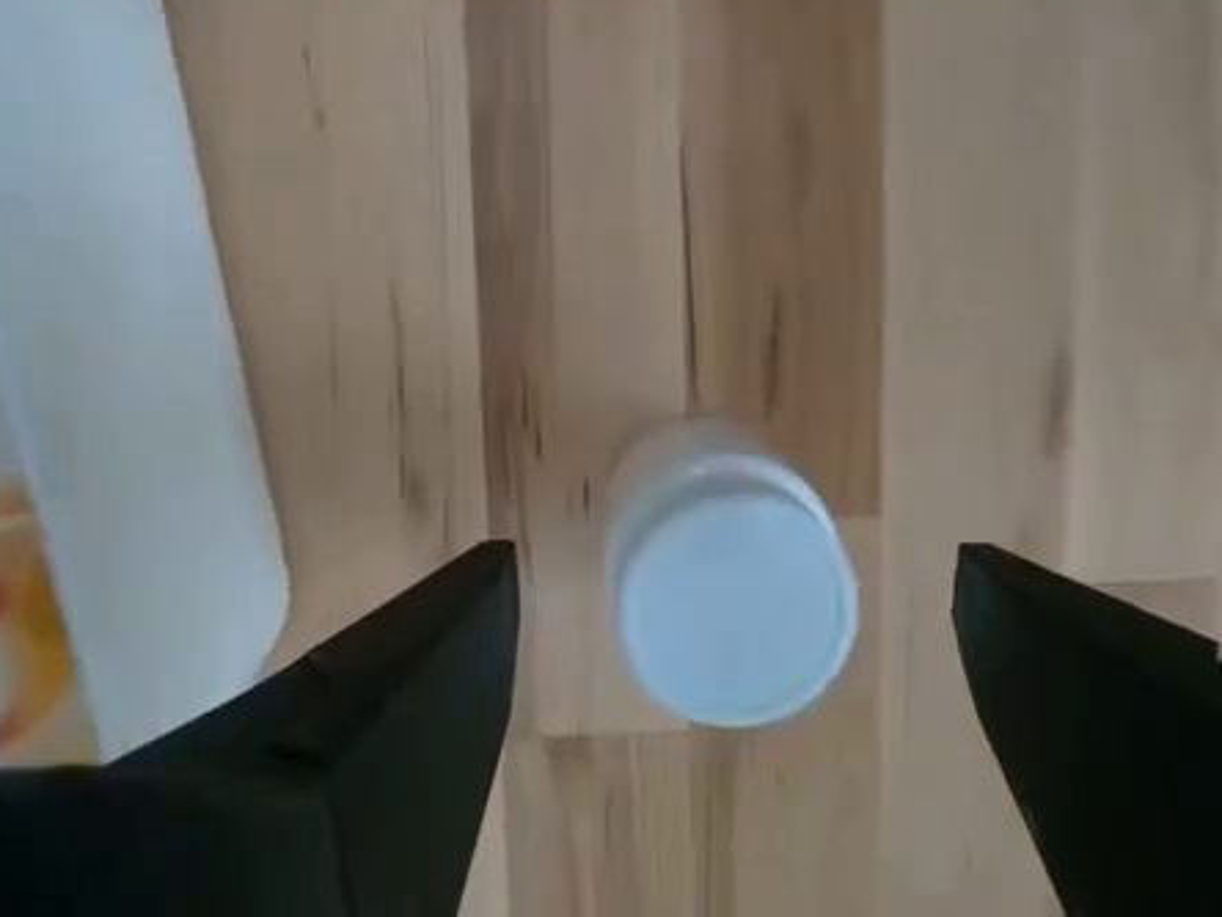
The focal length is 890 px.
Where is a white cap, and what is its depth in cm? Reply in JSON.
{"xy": [733, 568], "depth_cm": 12.5}
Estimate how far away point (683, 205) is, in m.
0.192
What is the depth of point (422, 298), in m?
0.190
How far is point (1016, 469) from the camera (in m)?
0.202
